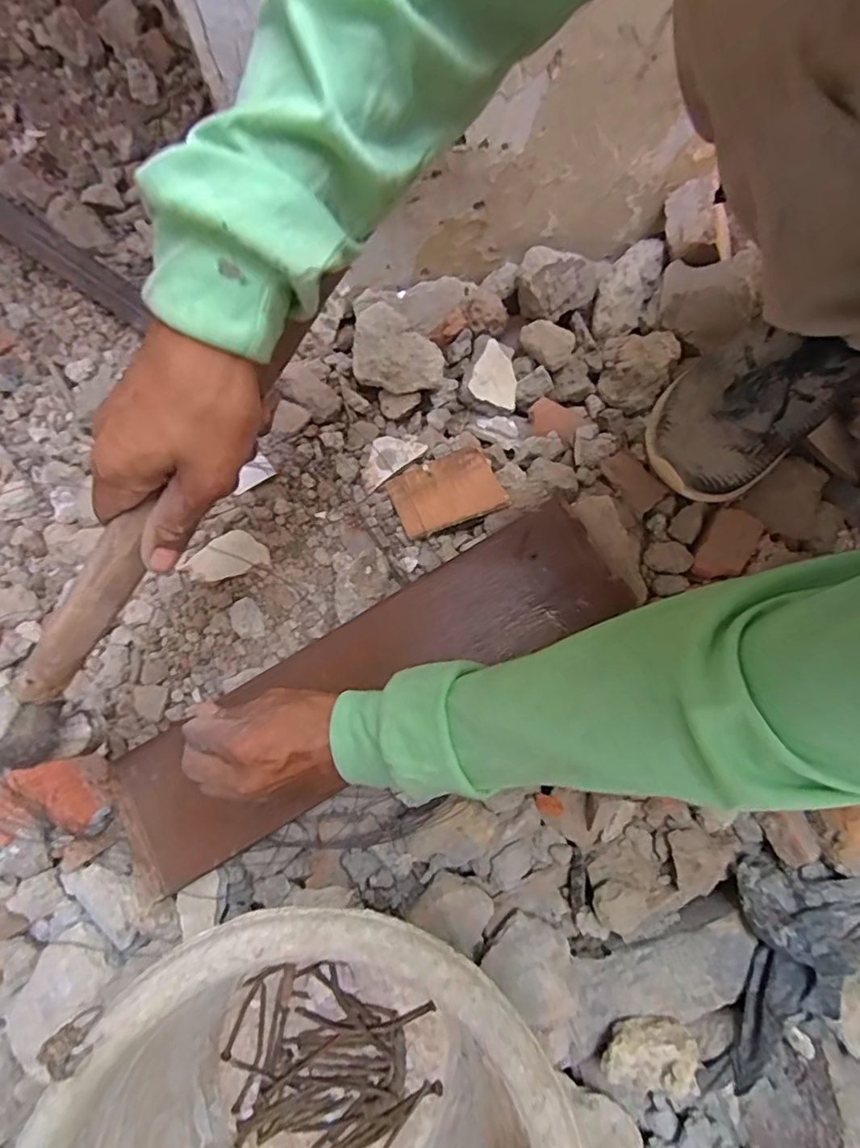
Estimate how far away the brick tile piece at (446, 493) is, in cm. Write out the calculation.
Edges: (395, 511), (495, 474)
Real span: about 9.2 cm
Apparent span = sqrt((495 - 395)^2 + (511 - 474)^2) = 107 px
Focal length: about 590 px
Distance from the camera = focal length * real span / apparent span = 590 * 9.2 / 107 = 50.7 cm
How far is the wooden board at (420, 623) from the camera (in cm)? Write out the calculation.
Edges: (129, 839), (596, 550)
Real span: about 41.6 cm
Apparent span = sqrt((596 - 129)^2 + (839 - 550)^2) = 549 px
Distance from the camera = focal length * real span / apparent span = 590 * 41.6 / 549 = 44.7 cm
